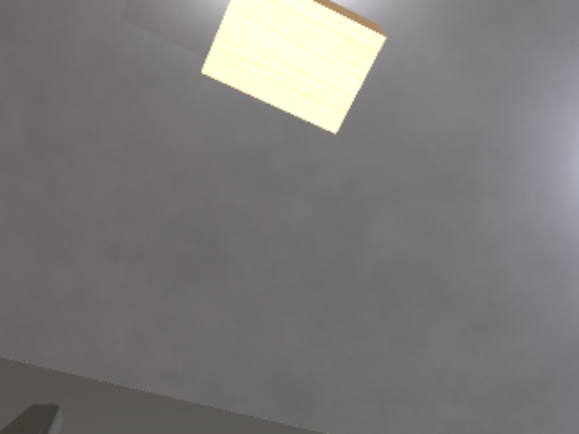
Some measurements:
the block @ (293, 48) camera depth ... 384 mm
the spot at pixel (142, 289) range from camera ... 488 mm
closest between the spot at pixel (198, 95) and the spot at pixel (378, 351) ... the spot at pixel (198, 95)
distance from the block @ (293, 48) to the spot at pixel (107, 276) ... 206 mm
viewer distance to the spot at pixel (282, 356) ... 513 mm
